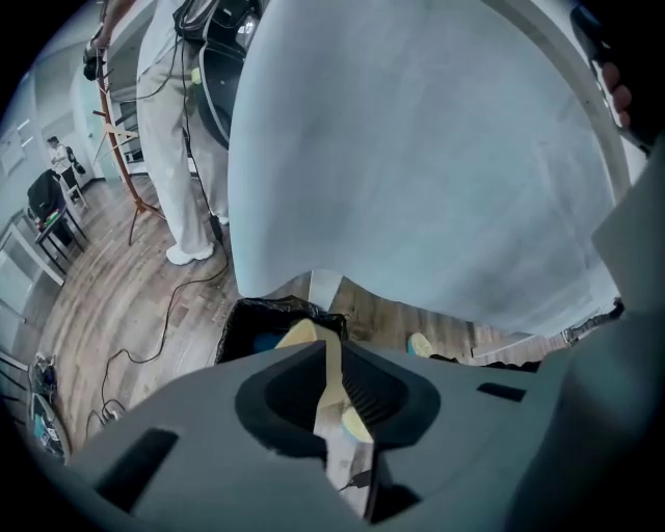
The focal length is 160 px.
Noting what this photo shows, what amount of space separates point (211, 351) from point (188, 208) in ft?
2.187

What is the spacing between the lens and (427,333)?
2.195 feet

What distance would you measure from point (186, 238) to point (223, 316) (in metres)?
0.450

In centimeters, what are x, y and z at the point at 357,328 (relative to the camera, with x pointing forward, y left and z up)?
(63.1, -11.1, -27.0)

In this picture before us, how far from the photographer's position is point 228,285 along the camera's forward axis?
0.707 meters

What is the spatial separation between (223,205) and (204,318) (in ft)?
2.076

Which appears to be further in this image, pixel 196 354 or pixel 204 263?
pixel 204 263

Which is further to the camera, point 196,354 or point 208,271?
point 208,271

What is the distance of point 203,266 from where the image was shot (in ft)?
2.405

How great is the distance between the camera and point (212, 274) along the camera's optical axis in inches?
28.28

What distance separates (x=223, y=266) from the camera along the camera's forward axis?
76.2 cm

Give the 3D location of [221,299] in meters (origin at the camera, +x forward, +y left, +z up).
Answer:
(0.658, 0.527, -0.168)

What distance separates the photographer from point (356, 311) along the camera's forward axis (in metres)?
0.677

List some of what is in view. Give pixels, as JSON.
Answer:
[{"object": "bin", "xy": [256, 324]}]

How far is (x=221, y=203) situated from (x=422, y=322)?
4.161 ft

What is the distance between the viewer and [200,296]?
0.636 m

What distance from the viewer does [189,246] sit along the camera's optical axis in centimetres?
66.8
